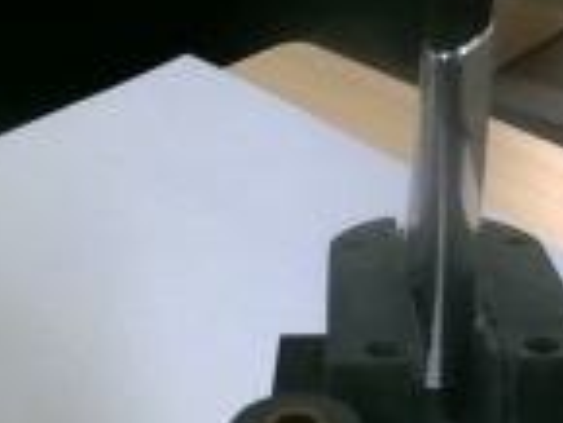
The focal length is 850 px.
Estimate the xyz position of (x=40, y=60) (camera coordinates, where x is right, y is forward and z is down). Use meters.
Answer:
(-0.266, 0.977, -0.169)

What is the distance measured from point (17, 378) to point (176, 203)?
0.147 meters

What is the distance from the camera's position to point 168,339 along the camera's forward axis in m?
0.409

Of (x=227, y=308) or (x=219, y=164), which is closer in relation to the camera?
(x=227, y=308)

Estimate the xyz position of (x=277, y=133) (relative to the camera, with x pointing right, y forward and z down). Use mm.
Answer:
(-1, 556, -50)

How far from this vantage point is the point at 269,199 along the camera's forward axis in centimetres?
49.4

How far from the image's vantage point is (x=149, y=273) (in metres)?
0.455

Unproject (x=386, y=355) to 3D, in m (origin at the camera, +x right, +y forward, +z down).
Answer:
(0.010, 0.078, 0.013)

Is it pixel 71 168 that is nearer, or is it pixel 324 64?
pixel 71 168

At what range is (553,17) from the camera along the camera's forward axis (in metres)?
2.012

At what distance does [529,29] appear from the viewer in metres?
1.991

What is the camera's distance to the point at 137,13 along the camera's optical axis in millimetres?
1027

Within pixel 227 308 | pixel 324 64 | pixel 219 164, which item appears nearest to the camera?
pixel 227 308

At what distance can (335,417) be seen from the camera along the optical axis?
0.224 feet

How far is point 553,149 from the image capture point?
52.3 cm

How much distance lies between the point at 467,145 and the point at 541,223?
39.5 cm

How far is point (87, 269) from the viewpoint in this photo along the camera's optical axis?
46.7cm

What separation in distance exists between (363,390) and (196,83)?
58.0cm

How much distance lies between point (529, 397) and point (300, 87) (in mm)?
598

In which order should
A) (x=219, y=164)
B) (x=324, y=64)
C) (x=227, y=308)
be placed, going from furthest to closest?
(x=324, y=64) → (x=219, y=164) → (x=227, y=308)

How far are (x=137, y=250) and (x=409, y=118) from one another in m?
0.220

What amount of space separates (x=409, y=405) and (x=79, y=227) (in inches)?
17.64
